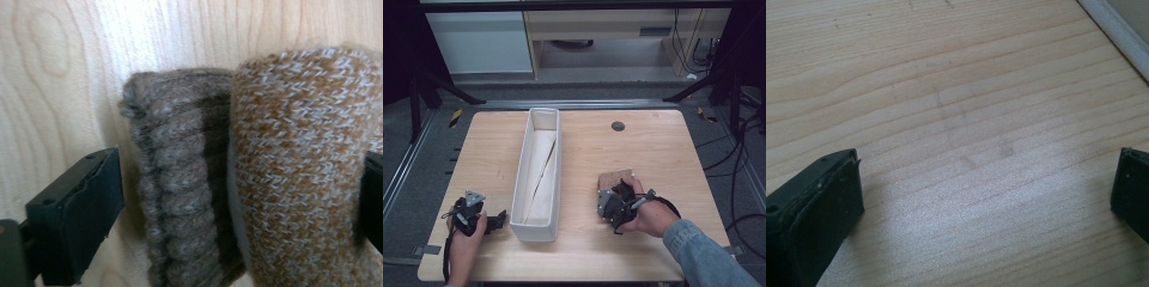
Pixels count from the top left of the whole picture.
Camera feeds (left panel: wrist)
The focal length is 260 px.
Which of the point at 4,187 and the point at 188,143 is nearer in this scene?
the point at 188,143

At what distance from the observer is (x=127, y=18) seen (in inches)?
4.42

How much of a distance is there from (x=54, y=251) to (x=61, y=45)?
0.078 meters

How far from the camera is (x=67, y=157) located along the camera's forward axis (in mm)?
106

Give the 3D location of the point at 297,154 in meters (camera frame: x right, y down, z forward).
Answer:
(0.025, 0.003, 0.059)

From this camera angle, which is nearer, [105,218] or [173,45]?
[105,218]

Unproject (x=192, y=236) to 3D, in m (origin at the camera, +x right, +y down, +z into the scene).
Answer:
(0.000, 0.027, 0.077)

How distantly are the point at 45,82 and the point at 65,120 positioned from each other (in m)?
0.015

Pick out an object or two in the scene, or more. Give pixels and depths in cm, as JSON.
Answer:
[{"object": "knitted sock", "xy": [289, 173], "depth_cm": 6.0}]

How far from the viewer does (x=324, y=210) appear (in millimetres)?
61

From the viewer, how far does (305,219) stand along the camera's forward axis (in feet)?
0.200

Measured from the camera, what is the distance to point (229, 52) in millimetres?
129

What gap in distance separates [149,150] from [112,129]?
0.129 ft

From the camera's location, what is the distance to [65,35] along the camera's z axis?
10.4 cm

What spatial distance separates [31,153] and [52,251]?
52 mm

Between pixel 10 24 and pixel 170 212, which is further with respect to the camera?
pixel 10 24

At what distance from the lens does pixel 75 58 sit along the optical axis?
0.106 metres

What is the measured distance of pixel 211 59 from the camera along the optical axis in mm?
126
